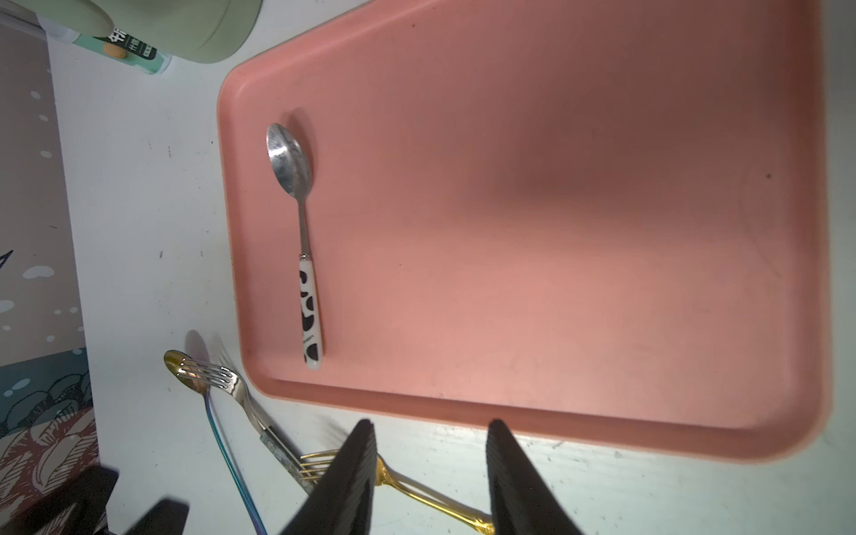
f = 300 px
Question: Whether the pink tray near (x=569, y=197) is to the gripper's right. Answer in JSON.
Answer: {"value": true}

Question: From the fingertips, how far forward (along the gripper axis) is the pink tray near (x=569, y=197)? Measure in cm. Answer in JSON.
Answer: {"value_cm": 11.3}

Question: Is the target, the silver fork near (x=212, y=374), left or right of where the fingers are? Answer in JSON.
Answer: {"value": "left"}

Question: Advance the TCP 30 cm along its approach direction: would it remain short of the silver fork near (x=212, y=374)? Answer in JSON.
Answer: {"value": false}

